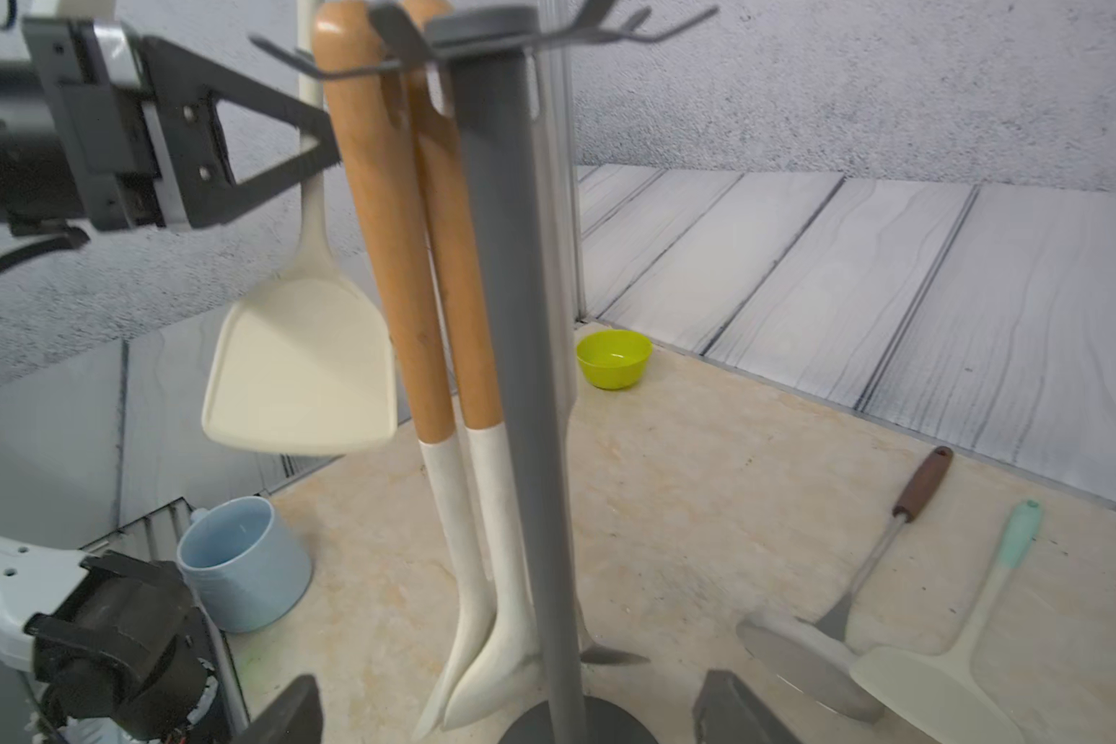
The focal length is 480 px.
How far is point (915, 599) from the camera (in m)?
0.409
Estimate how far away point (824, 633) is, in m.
0.395
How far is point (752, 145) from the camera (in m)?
0.621
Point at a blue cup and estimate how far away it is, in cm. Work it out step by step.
Pixel: (244, 560)
Endpoints: (206, 510), (280, 616)
Size in pixels = √((280 - 206)² + (616 - 510)²) = 129 px
Physical size ≈ 12.4 cm
Depth = focal length · physical size / size in pixels = 480 · 12.4 / 129 = 46.1 cm
